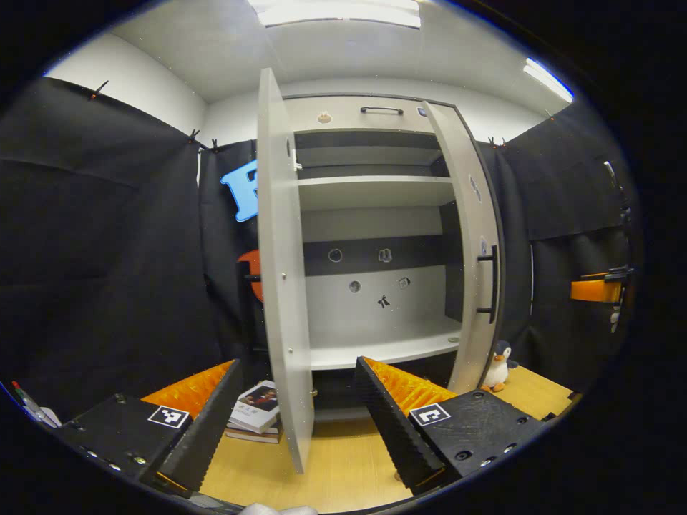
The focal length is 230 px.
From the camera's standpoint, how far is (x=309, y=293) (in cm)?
70.7

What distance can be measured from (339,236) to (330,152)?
288mm

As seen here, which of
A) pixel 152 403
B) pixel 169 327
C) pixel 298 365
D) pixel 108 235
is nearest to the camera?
pixel 152 403

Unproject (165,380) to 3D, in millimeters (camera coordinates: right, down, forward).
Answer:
(-665, 559, 573)

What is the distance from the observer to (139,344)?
20.08 inches

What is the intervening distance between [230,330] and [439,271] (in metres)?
0.980

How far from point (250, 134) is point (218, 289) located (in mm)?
1244

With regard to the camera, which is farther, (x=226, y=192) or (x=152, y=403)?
(x=226, y=192)

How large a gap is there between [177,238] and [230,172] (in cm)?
46.4

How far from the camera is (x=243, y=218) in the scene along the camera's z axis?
1007 millimetres

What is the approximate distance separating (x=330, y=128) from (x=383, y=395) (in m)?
0.549

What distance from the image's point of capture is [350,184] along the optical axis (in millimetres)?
481

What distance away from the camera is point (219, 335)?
3.221ft

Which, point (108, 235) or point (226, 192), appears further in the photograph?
point (226, 192)

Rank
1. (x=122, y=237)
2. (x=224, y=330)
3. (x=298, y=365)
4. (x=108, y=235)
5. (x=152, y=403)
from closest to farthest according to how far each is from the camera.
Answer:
(x=152, y=403), (x=298, y=365), (x=108, y=235), (x=122, y=237), (x=224, y=330)

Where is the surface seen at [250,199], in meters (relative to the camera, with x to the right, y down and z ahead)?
(-0.434, -0.320, 1.006)

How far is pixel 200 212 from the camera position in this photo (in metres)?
0.945

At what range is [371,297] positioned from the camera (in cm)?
73.2

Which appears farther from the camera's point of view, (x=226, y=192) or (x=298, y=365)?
(x=226, y=192)

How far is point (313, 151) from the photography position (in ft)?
1.858

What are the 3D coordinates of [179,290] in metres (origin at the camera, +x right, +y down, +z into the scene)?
(-0.659, 0.151, 0.761)

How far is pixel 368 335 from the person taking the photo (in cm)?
64.9

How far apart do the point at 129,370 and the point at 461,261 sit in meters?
1.179
